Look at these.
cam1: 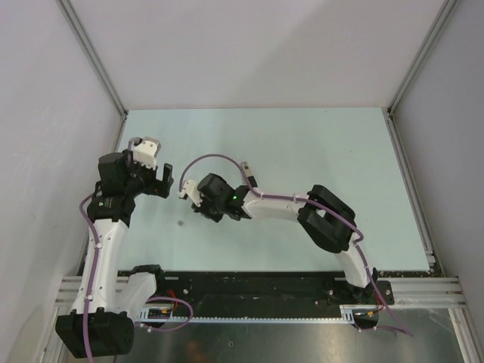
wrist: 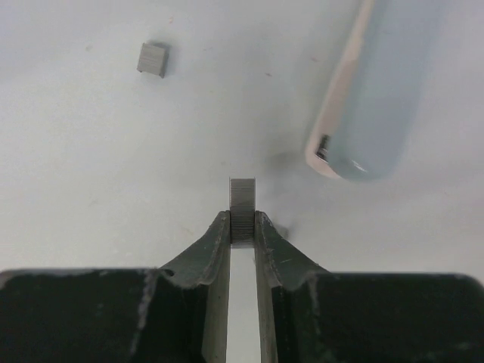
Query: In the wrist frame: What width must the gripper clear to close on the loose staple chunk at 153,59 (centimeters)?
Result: 1.4 centimeters
